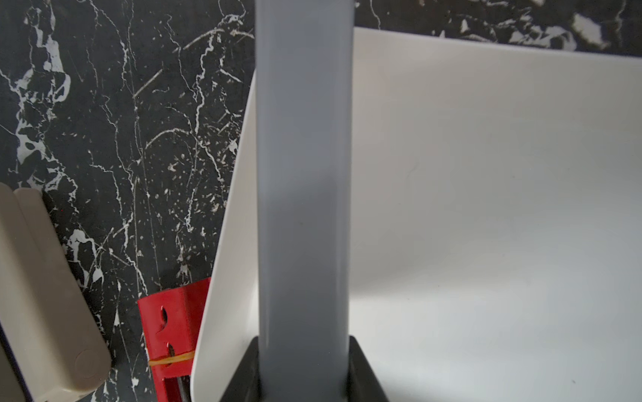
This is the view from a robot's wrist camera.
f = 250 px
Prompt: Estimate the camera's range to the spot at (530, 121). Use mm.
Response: 139 mm.

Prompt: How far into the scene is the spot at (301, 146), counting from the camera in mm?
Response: 65 mm.

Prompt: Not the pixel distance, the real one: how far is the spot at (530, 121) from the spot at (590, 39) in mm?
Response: 49 mm.

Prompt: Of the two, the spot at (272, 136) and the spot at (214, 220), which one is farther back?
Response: The spot at (214, 220).

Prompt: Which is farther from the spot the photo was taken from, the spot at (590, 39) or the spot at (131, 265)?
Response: The spot at (131, 265).

